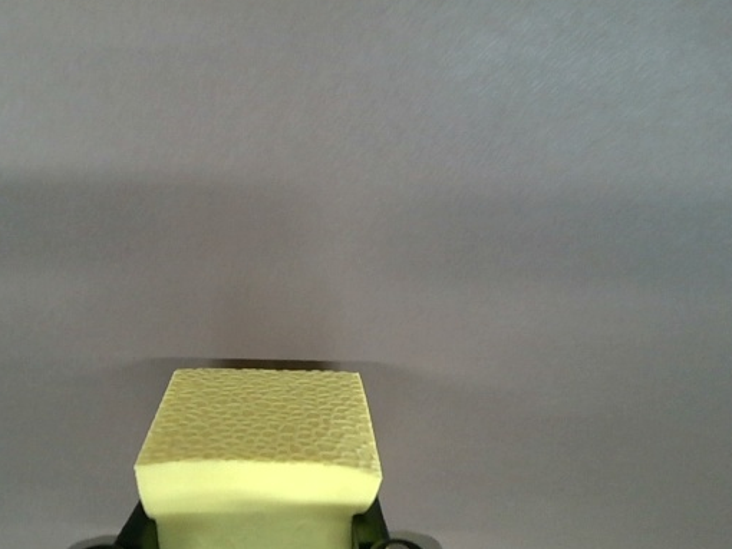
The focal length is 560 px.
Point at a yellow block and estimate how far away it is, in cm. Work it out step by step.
Pixel: (257, 465)
Edge pixels: (145, 505), (366, 505)
Apparent span = 366 − 145 = 221 px
Real span ≈ 5.2 cm
Depth = focal length × real span ÷ apparent span = 560 × 5.2 ÷ 221 = 13.2 cm
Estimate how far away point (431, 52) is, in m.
0.17
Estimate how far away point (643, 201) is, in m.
0.19
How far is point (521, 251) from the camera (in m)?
0.19
